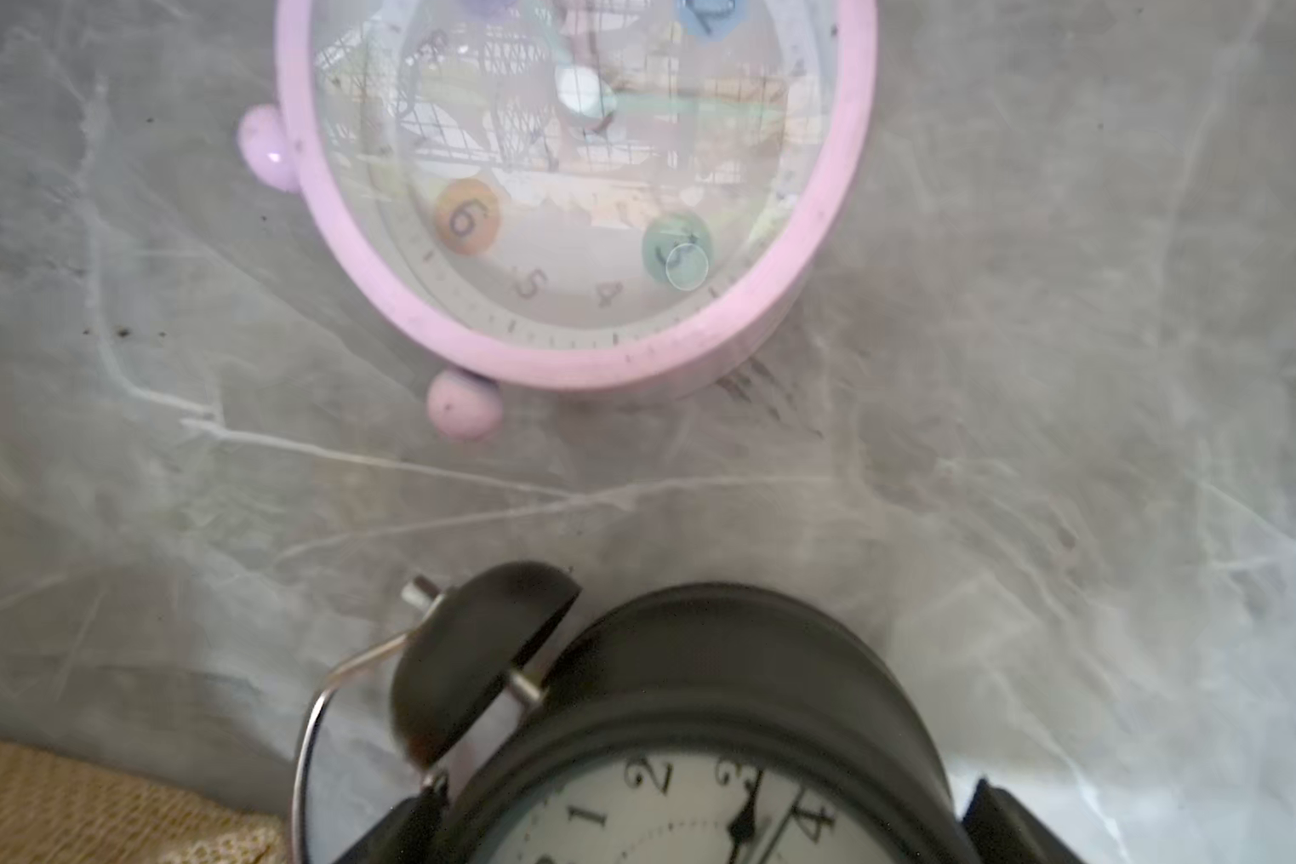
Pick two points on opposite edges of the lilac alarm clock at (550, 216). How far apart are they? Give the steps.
Physical size ≈ 7.4 cm
Opposite edges: (313, 216), (833, 216)
Size in the image = 833 - 313 = 520 px
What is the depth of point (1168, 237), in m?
0.106
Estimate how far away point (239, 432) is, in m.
0.121
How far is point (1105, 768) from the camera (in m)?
0.115
